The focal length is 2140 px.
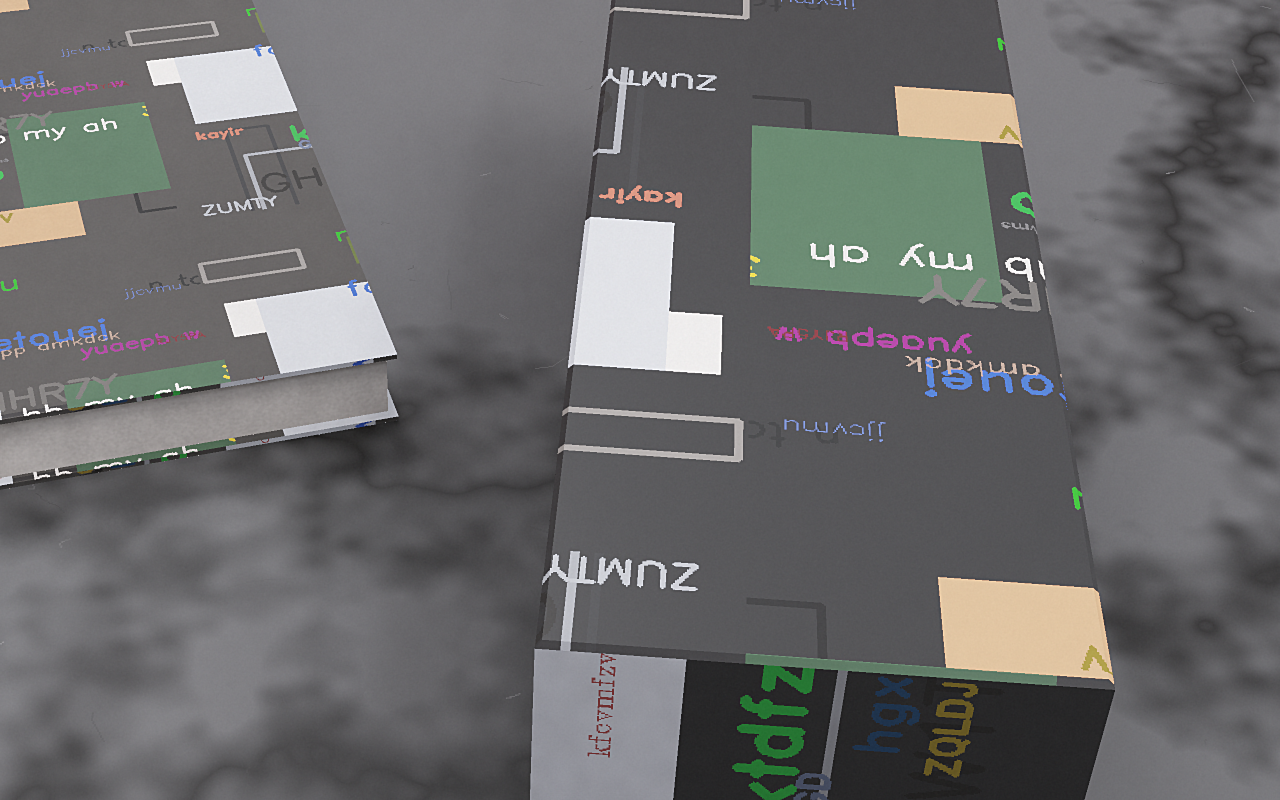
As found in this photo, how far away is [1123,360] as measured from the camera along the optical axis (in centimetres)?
42.5

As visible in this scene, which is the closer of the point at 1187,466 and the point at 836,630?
the point at 836,630

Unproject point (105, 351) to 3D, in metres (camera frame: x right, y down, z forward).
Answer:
(-0.096, -0.009, 0.385)

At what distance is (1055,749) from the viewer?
263 millimetres

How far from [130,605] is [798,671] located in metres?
0.146

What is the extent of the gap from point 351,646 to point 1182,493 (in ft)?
0.509

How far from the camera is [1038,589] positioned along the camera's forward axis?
268 millimetres

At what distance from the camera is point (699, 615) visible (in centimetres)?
26.1

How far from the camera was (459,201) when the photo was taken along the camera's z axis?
0.456m

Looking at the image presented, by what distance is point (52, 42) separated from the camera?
46.8 centimetres

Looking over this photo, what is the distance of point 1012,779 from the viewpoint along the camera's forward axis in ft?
0.875

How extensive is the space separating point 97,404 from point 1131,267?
8.44 inches

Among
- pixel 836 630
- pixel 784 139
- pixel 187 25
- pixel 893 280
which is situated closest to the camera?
pixel 836 630

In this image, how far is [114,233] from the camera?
16.28 inches

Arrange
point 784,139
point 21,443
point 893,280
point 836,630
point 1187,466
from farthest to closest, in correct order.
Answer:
point 1187,466
point 21,443
point 784,139
point 893,280
point 836,630

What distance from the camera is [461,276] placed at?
43.5cm

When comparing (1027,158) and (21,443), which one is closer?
(21,443)

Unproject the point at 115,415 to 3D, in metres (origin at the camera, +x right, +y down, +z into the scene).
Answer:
(-0.093, 0.003, 0.379)

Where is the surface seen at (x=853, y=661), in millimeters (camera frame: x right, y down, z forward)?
(26, 31, 256)

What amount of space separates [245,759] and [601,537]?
0.093 metres

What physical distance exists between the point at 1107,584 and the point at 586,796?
0.447 feet

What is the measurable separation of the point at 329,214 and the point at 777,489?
17.0 cm

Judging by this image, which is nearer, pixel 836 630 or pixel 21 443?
pixel 836 630
